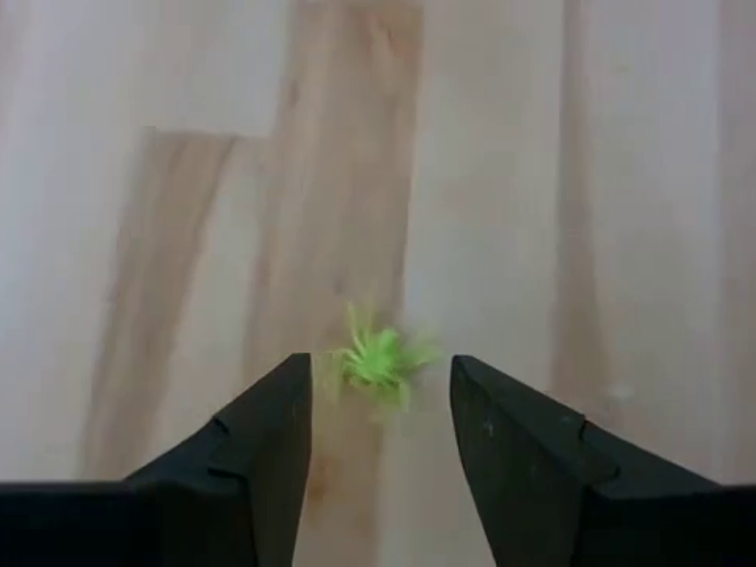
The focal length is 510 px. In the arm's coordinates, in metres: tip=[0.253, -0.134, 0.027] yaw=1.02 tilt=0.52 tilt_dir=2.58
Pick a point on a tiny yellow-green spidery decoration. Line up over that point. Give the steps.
Tiny yellow-green spidery decoration: at (380, 363)
Spot straight below the gripper: (372, 377)
Error right in the image: about 0.002 m
Error up in the image: about 0.004 m
Image right, in the arm's axes = (cos(yaw), sin(yaw)) = (cos(1.02), sin(1.02)) = (0.523, 0.852)
Image up, in the arm's axes = (-sin(yaw), cos(yaw)) = (-0.852, 0.523)
Move = error right * image right + error up * image up = 0.002 * (0.523, 0.852) + 0.004 * (-0.852, 0.523) = (-0.002, 0.004) m
Target = tip + move = (0.253, -0.134) + (-0.002, 0.004) = (0.251, -0.130) m
Distance to move = sqrt((-0.002)^2 + 0.004^2) = 0.004 m
Lined up before the move (within 0.02 m)? 0.004 < 0.02, so yes
